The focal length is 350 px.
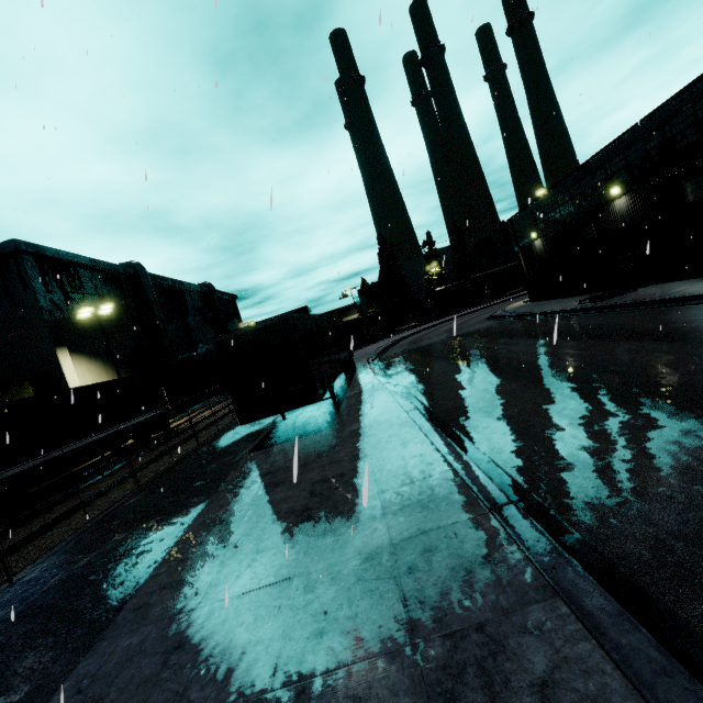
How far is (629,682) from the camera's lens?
7.18 ft

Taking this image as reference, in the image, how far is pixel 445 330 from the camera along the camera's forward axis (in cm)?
3616

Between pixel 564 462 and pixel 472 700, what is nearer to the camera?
pixel 472 700

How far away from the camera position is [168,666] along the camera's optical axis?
3508 millimetres

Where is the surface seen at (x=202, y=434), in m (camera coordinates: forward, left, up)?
(17.47, 7.40, -4.12)

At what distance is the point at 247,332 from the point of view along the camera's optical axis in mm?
10625

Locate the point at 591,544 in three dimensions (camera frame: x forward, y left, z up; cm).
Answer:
(358, -244, -196)

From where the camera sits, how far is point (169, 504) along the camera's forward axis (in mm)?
9461

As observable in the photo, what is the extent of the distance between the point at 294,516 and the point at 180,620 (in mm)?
2017

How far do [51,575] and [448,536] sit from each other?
803 cm

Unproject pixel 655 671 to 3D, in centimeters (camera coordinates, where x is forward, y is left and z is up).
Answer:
(218, -189, -199)

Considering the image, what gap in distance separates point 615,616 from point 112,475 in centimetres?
1681

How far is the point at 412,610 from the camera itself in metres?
3.24

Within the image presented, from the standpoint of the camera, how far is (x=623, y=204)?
19391 mm

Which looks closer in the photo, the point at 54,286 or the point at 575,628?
the point at 575,628

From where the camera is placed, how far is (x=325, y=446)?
905 cm

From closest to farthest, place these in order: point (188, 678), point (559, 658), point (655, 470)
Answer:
point (559, 658) < point (188, 678) < point (655, 470)

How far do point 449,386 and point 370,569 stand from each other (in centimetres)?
903

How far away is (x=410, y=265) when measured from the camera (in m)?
75.0

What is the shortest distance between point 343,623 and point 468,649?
120 centimetres

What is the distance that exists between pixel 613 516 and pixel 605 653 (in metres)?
1.97

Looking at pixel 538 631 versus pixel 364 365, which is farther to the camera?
pixel 364 365

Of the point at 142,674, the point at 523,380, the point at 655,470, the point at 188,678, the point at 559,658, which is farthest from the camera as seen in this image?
the point at 523,380
